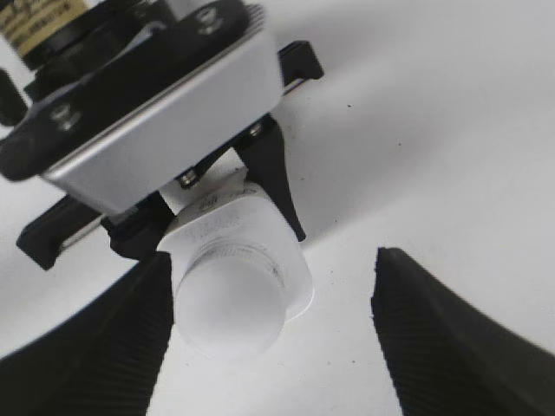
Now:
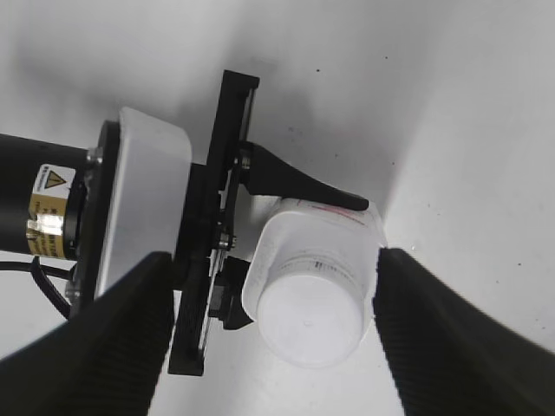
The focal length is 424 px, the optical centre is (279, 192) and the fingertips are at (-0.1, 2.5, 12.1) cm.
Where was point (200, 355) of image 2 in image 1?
[59, 251]
